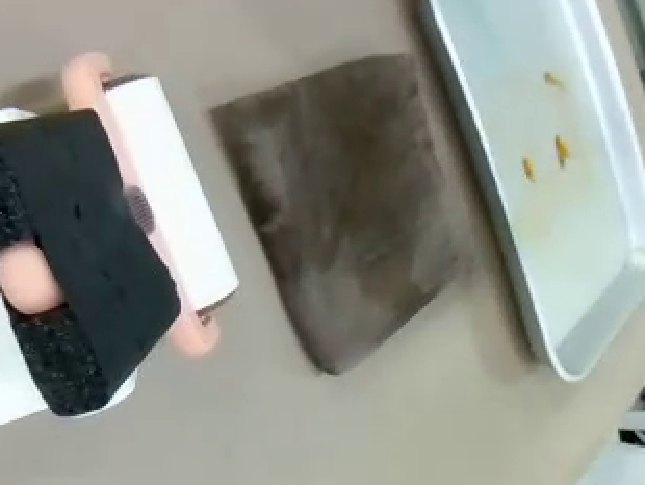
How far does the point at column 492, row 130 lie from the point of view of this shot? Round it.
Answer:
about 60cm
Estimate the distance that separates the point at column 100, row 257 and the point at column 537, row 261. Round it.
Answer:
about 47cm
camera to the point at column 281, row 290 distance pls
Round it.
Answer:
about 42cm
